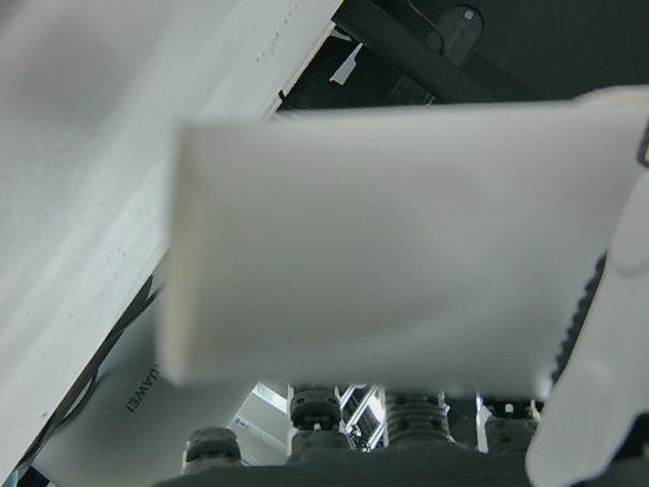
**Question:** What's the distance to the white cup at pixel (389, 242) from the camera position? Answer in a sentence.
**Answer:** Looking through the camera, the white cup at pixel (389, 242) is about 0.113 meters away.

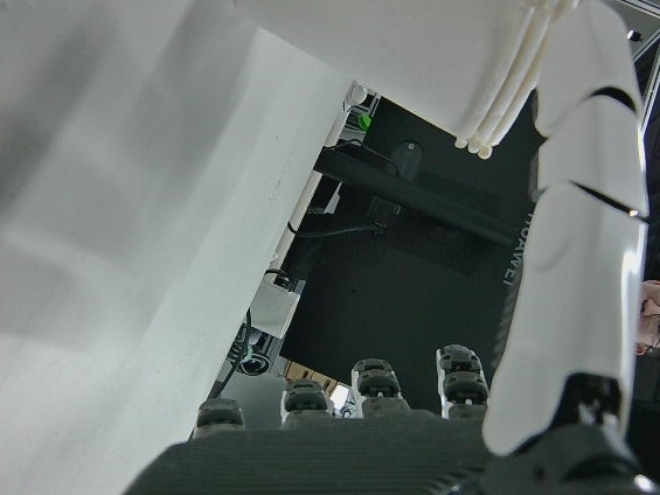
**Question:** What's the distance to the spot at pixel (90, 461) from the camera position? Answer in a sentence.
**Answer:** Looking through the camera, the spot at pixel (90, 461) is about 0.268 meters away.

